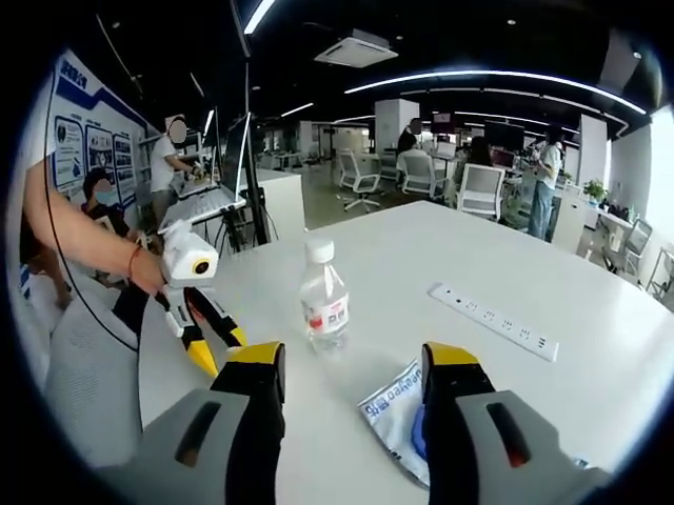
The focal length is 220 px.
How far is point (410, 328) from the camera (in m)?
0.343
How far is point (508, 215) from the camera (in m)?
2.255
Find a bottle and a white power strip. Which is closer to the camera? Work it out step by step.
Bottle: pixel (323, 295), depth: about 24.5 cm
White power strip: pixel (499, 323), depth: about 32.2 cm
Compare the depths: 24.5 < 32.2
Closer: bottle
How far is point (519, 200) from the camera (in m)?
2.074
